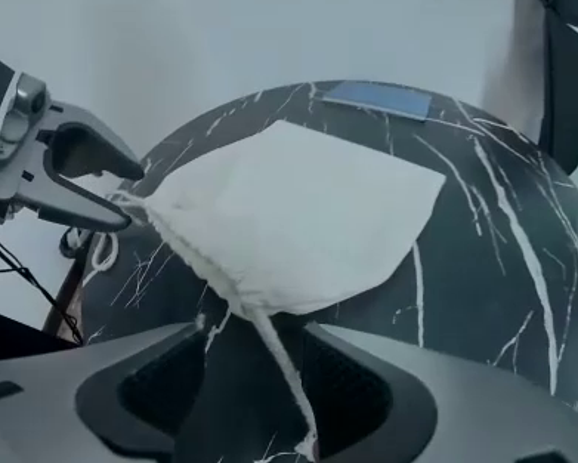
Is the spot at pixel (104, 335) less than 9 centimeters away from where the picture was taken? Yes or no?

no

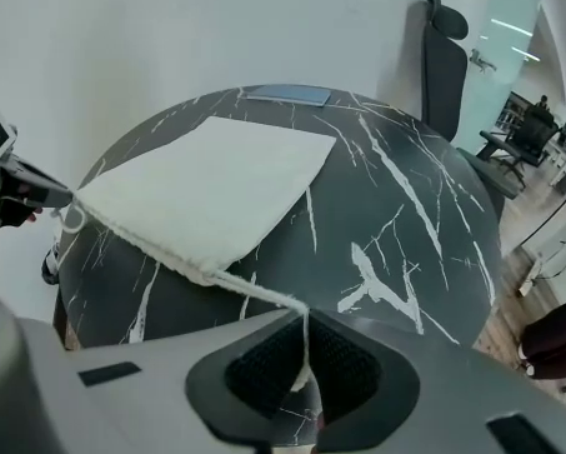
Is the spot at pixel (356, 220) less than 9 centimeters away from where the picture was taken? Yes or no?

no

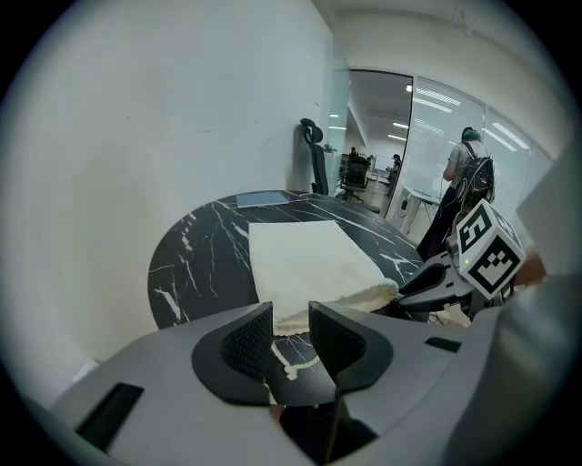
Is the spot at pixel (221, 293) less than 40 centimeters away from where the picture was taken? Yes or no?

yes

